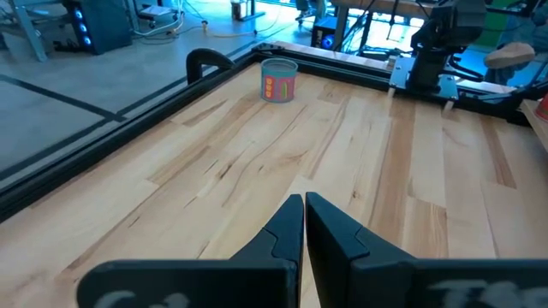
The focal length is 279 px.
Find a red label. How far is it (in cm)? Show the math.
Position in the image: (278, 79)
Edge pixels: (263, 87), (294, 87)
Size in pixels = 294 - 263 = 31 px
True size: about 5.4 cm
Distance from the camera = focal length * true size / size in pixels = 279 * 5.4 / 31 = 48.6 cm
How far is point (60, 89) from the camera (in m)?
2.250
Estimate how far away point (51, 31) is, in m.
2.921
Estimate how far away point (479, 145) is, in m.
0.432
